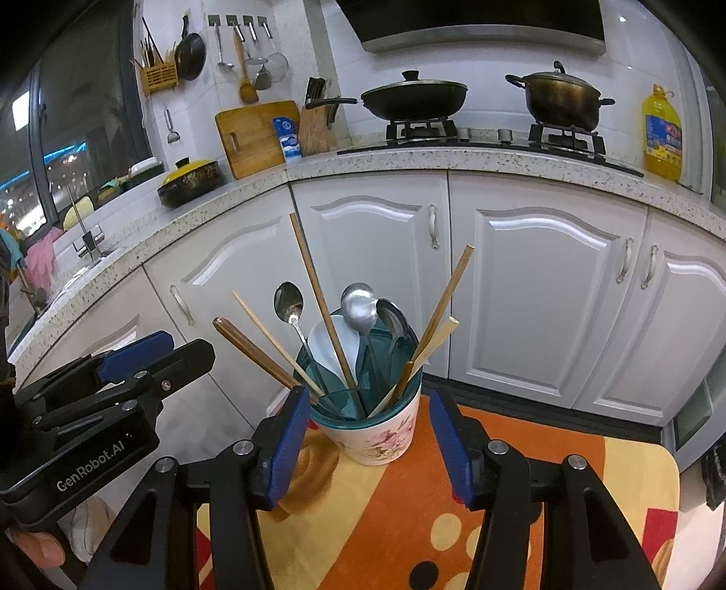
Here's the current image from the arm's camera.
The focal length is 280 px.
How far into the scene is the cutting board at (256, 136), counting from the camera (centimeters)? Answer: 81.3
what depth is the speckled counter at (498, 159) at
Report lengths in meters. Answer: 0.408
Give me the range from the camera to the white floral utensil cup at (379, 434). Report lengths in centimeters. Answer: 22.4
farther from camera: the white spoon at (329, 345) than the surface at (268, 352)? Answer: No
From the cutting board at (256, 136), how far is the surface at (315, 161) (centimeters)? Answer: 43.3
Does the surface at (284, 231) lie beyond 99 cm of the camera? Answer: No
